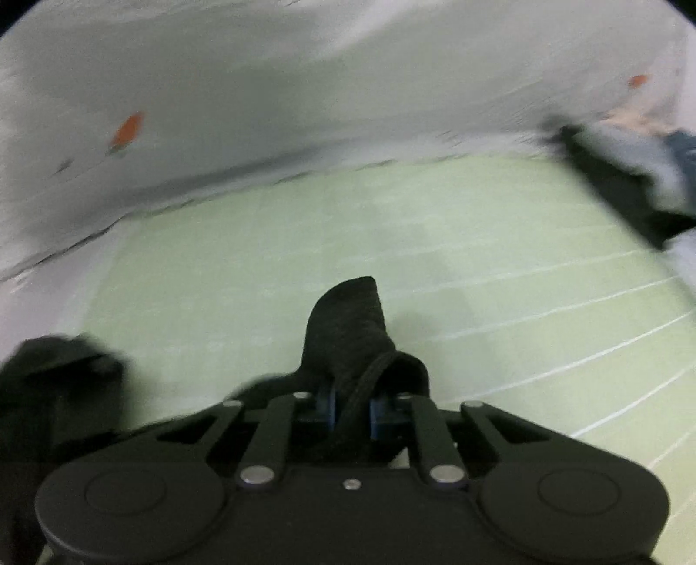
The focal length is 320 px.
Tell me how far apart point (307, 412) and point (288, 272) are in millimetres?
192

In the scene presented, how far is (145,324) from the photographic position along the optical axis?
0.811ft

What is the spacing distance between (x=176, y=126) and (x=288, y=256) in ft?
0.807

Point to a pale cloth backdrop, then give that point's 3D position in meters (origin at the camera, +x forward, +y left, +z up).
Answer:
(305,109), at (0.349, 0.060, 0.239)

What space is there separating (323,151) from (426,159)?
139 mm

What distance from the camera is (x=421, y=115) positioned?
38.3cm

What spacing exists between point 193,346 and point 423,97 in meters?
0.393

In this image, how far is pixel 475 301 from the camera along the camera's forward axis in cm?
23.1

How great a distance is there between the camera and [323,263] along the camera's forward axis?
0.902 feet

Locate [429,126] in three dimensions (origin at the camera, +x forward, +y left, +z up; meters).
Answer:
(0.398, -0.106, 0.245)

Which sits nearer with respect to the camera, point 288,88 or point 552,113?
point 288,88

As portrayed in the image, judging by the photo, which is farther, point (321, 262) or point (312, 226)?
point (312, 226)

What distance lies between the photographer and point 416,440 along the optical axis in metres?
0.070

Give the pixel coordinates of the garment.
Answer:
(57, 383)

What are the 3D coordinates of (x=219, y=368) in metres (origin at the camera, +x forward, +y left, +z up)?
(0.210, 0.093, -0.046)

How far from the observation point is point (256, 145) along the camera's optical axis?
37.6 cm

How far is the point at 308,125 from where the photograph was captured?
0.369 meters

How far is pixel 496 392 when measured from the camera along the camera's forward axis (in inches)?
7.09
